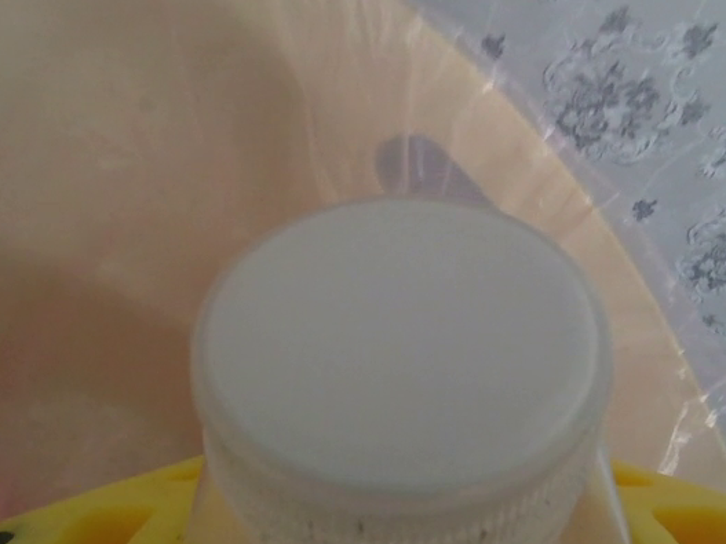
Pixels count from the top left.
Operator: distance camera the white cap at pixel <397, 347>
In millimetres, please.
Robot: 64
Operator: Do you think the spot at pixel <608, 199> or the spot at pixel <261, 367> is closer to the camera?
Robot: spot at pixel <261, 367>
Operator: Which of these is closer to the viewer: the spot at pixel <255, 331> or the spot at pixel <634, 336>?
Robot: spot at pixel <255, 331>
